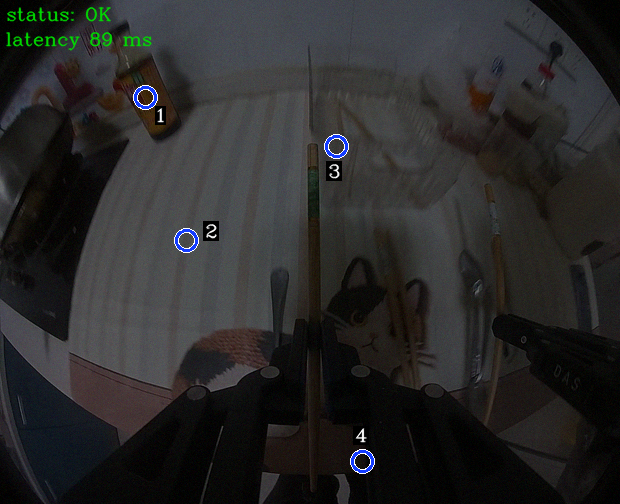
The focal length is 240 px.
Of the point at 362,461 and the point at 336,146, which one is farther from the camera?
The point at 336,146
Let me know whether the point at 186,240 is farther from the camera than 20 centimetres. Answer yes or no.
Yes
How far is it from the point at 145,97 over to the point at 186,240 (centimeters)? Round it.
Roughly 25 centimetres
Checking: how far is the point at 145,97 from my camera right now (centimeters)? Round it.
Roughly 22 centimetres
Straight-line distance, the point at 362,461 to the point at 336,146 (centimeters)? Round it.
Roughly 37 centimetres
